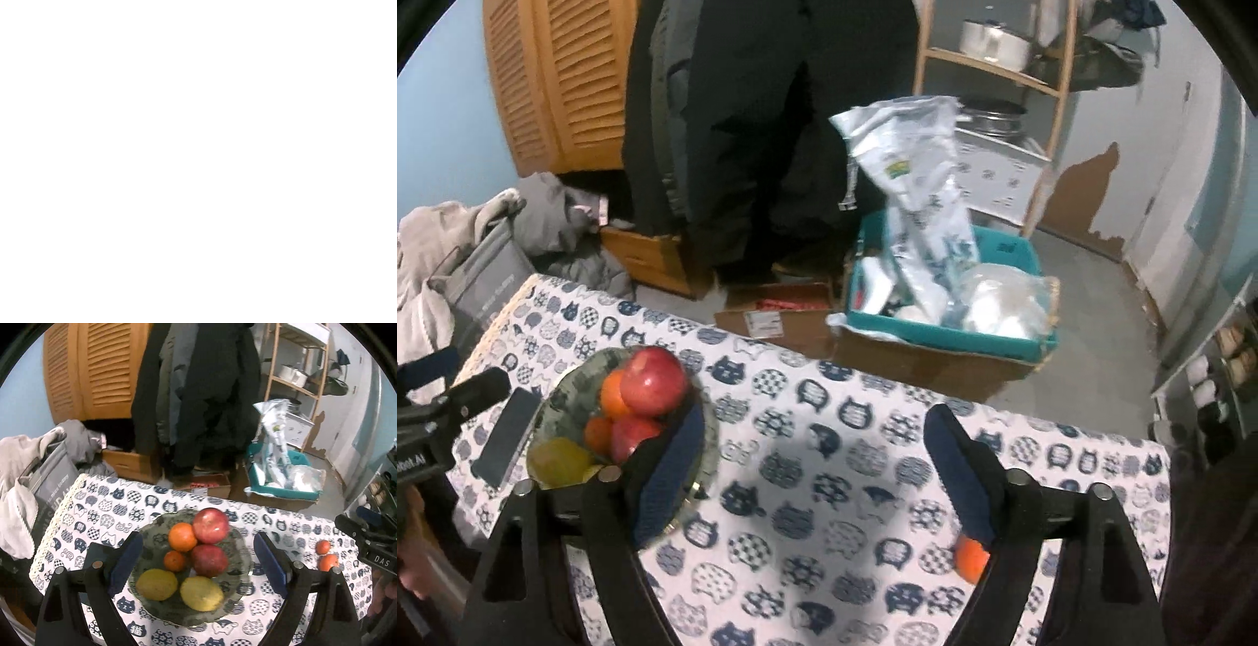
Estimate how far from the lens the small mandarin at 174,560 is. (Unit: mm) 273
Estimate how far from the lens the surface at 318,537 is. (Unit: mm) 349
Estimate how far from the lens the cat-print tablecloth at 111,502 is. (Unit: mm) 373
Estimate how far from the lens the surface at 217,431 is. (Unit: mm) 574
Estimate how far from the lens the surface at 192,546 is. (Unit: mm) 295
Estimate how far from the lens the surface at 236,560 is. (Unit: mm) 303
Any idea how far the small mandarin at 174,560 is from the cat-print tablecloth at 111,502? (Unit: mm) 240
